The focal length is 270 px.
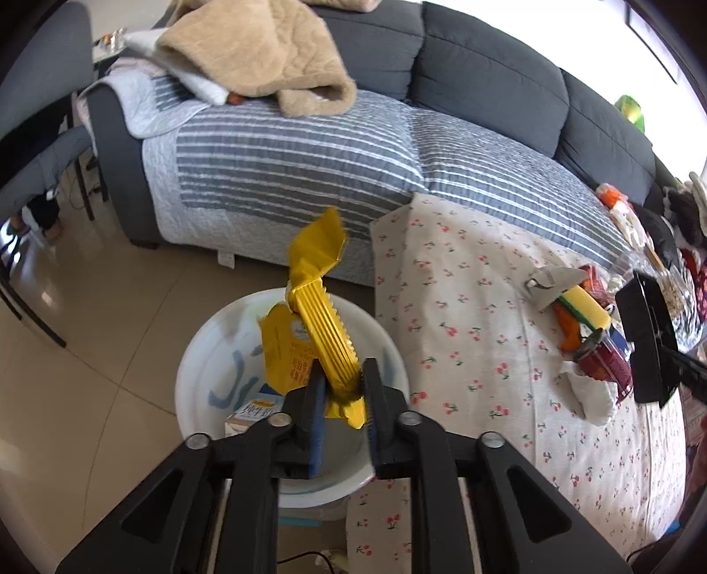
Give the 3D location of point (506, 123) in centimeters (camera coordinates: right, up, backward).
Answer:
(51.3, 56.0, -62.1)

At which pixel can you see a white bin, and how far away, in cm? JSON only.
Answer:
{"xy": [195, 371], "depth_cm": 20.0}

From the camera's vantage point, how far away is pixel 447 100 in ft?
2.02

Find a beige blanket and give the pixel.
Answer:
(261, 49)

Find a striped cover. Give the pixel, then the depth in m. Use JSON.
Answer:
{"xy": [287, 164], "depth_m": 0.386}

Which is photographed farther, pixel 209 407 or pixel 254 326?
pixel 254 326

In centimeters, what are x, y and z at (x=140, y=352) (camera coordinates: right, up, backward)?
(-45.3, -11.7, -46.5)

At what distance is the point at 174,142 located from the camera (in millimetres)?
367

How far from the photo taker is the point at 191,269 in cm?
61.9

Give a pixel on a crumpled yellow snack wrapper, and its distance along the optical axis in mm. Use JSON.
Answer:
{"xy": [316, 305], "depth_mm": 105}

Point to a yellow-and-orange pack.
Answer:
(581, 305)

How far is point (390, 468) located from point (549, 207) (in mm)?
528

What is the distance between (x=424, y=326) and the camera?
0.24 meters

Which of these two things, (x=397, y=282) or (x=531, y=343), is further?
(x=397, y=282)

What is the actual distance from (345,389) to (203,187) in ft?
1.59

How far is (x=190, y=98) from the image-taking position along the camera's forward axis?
410mm

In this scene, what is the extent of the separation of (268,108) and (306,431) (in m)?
0.51

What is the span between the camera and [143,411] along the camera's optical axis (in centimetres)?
39.5

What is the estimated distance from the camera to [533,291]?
27.2 centimetres

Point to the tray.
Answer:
(648,336)

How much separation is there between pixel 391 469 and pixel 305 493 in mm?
126

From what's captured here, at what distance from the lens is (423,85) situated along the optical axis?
61.1 centimetres

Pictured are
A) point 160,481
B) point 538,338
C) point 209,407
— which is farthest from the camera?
point 538,338
